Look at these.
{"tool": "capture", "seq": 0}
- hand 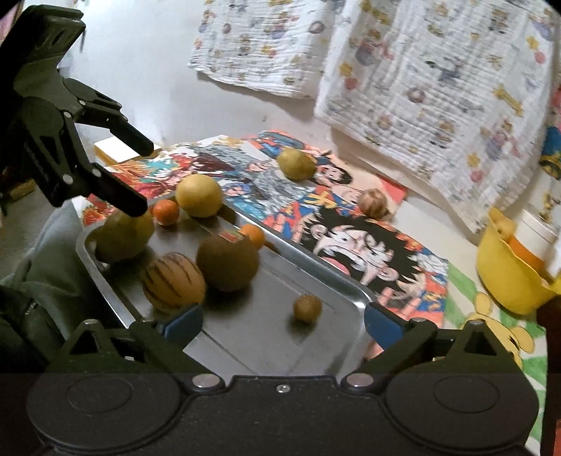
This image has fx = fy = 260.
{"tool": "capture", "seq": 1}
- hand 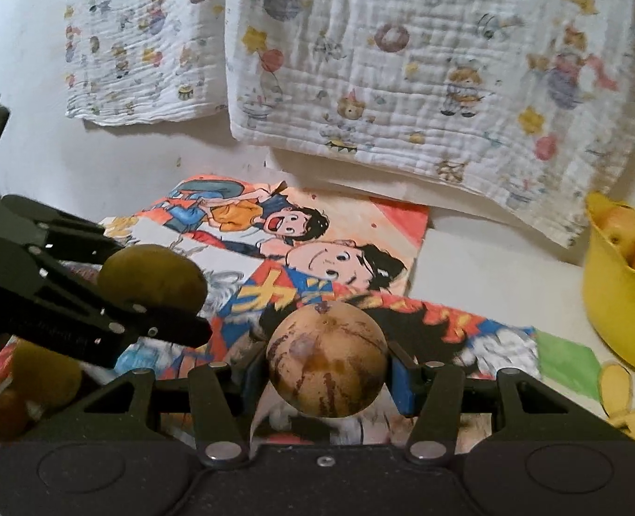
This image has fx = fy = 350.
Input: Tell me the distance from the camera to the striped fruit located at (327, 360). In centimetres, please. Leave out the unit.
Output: 11.2
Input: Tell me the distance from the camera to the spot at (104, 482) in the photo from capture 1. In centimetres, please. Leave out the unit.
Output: 4.0
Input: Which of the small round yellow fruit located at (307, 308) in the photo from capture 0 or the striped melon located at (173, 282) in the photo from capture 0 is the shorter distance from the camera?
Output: striped melon
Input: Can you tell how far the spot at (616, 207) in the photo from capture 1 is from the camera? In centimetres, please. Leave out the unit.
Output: 24.5
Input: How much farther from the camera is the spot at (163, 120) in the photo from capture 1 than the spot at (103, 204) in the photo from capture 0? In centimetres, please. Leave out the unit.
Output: 18.8
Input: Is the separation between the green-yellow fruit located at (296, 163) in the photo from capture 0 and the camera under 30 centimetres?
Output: Nope.
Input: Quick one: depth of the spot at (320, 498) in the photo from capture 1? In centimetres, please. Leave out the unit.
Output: 4.4
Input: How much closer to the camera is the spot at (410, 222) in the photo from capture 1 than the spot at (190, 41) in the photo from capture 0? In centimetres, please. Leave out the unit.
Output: 26.7
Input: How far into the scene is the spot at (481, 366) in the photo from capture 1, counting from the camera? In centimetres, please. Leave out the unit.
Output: 23.5
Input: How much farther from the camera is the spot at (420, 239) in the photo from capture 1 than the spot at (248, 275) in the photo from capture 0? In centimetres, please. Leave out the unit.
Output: 15.3
